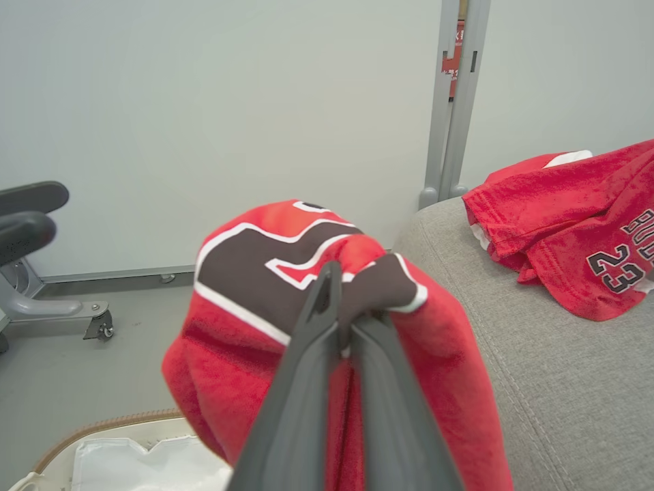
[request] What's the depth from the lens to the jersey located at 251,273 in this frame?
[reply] roughly 106 millimetres
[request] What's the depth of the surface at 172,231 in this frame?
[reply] roughly 758 millimetres
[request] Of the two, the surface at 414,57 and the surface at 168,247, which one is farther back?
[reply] the surface at 168,247
